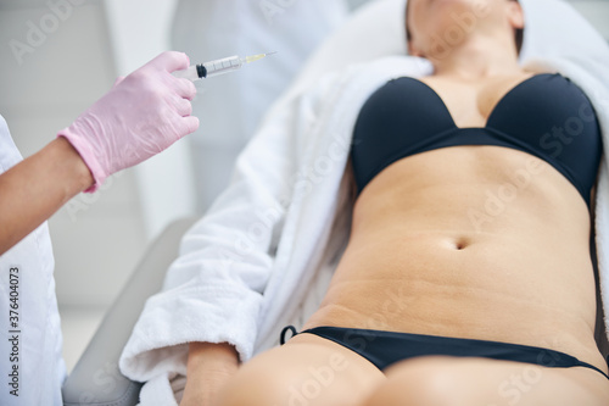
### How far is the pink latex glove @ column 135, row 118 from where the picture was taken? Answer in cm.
75.0 cm

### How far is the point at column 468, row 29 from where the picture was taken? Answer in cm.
114.1 cm

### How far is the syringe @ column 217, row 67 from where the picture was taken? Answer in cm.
84.2 cm

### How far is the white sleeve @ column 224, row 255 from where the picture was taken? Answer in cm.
99.5 cm

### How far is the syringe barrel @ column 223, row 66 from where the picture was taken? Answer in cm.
84.4 cm

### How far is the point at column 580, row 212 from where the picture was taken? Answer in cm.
92.9 cm

